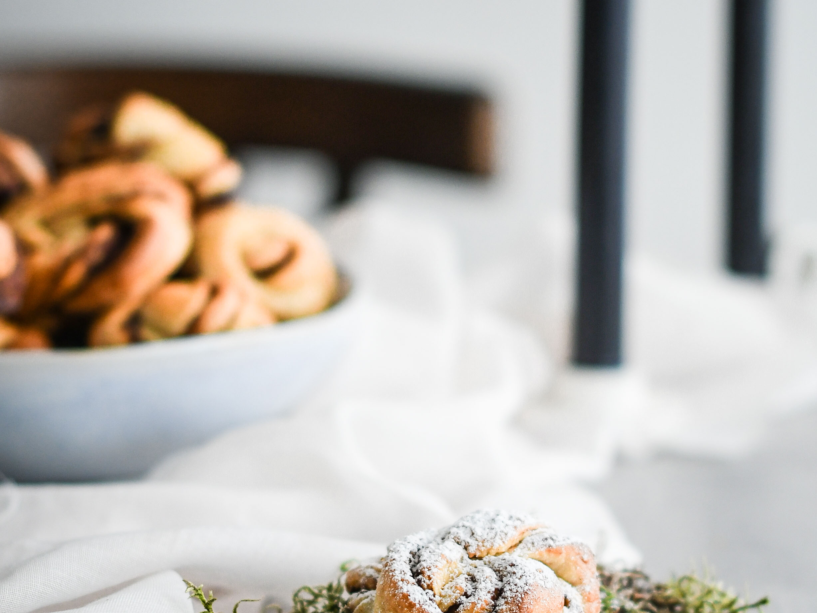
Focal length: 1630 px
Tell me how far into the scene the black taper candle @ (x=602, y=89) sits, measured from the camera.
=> Depth: 76.7 centimetres.
